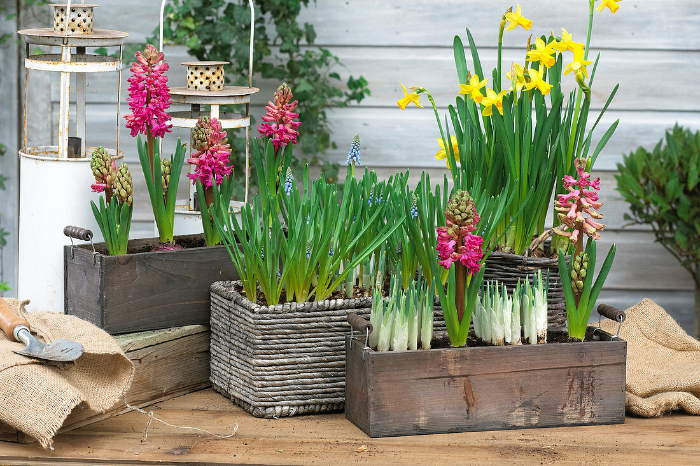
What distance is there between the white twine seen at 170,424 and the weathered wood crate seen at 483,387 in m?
Roughly 0.4 m.
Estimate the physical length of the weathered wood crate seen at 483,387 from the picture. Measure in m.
Probably 0.4 m.
